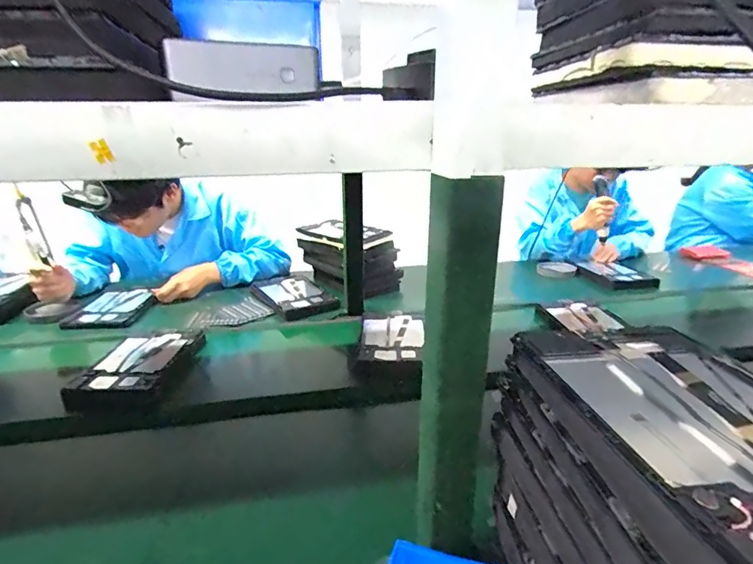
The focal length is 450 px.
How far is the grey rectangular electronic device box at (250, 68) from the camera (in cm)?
35.8
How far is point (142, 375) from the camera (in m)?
0.88
